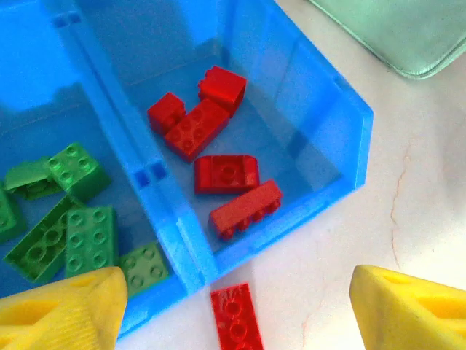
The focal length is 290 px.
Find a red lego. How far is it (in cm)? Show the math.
Pixel: (231, 302)
Endpoints: (217, 325), (254, 316)
Apparent size = sqrt((254 - 217)^2 + (325 - 316)^2) = 38 px
True size ≈ 2.9 cm
Distance = focal length * true size / apparent size = 290 * 2.9 / 38 = 22.1 cm
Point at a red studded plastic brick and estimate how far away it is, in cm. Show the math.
Pixel: (219, 174)
Endpoints: (194, 174), (258, 174)
Apparent size = 258 - 194 = 64 px
True size ≈ 5.9 cm
Distance = focal length * true size / apparent size = 290 * 5.9 / 64 = 26.7 cm
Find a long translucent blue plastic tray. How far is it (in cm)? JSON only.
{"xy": [86, 65], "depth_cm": 18.5}
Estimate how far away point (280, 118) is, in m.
0.281
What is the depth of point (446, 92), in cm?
36.6
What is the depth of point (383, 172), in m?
0.309
